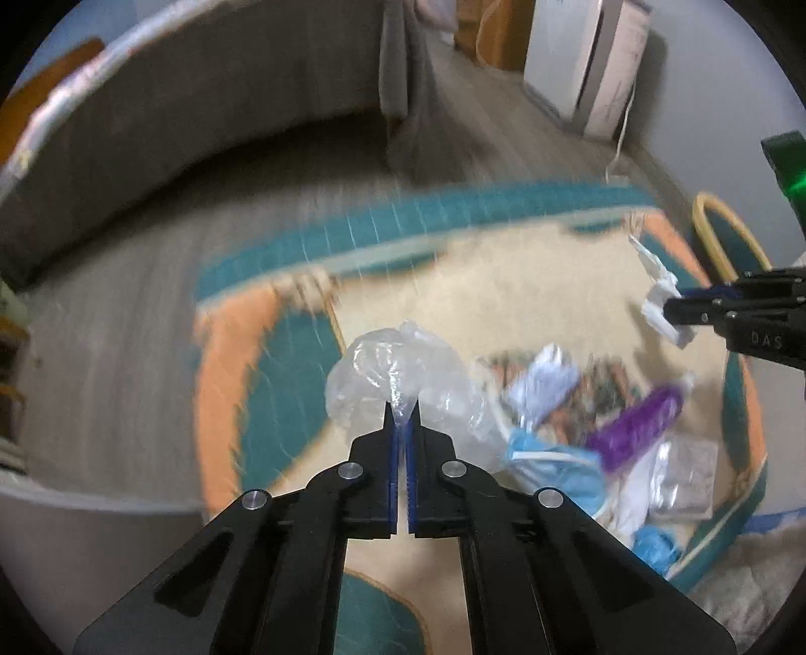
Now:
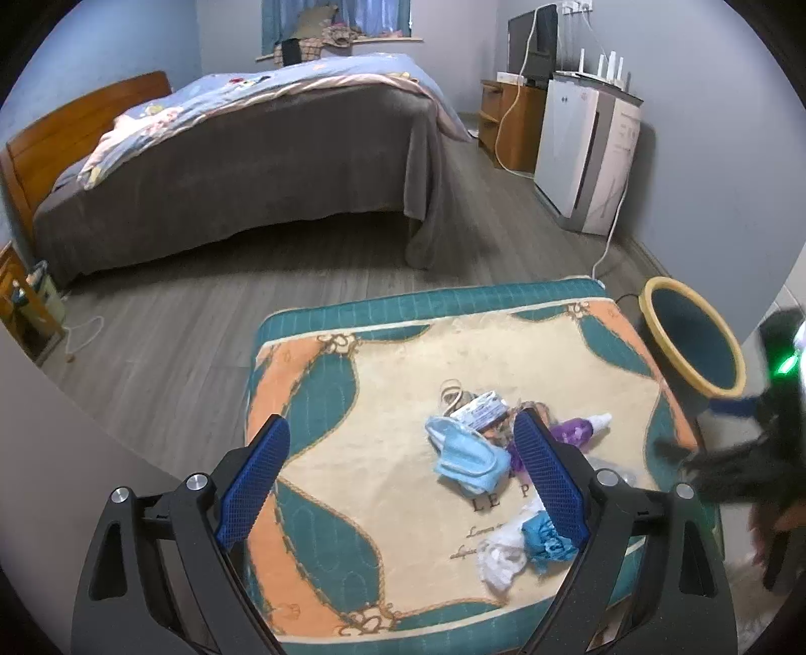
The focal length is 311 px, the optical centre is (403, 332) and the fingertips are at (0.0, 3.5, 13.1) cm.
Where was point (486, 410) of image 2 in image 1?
[553, 385]
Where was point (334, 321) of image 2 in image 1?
[297, 251]
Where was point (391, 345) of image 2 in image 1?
[391, 285]
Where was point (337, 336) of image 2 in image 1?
[305, 283]
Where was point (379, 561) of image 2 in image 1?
[423, 625]
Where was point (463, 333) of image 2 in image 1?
[498, 257]
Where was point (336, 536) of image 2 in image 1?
[356, 600]
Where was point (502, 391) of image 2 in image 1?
[567, 346]
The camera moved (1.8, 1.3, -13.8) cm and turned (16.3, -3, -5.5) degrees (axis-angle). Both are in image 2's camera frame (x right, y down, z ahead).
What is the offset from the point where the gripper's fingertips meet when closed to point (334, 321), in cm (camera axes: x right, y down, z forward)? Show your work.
Match in image 1: (297, 251)
Lens distortion: too large to triangulate
Depth ≈ 37.8 cm
Right of the camera ≈ -8.6 cm
Down from the camera ≈ -1.4 cm
Offset = (right, down, depth) - fingertips = (-8.6, -1.4, 37.8) - (0.0, 3.5, 13.1) = (-8.6, -4.9, 24.7) cm
Would the fingertips close on that exact spot? no
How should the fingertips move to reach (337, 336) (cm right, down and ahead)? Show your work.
Match in image 1: (305, 283)
Lens distortion: too large to triangulate
Depth ≈ 36.3 cm
Right of the camera = (x - centre x) * depth / focal length = (337 - 403) * 36.3 / 311 = -7.7 cm
Down from the camera = (y - centre y) * depth / focal length = (336 - 332) * 36.3 / 311 = 0.5 cm
Offset = (right, down, depth) - fingertips = (-7.7, 0.5, 36.3) - (0.0, 3.5, 13.1) = (-7.7, -3.0, 23.2) cm
Would the fingertips close on that exact spot? no
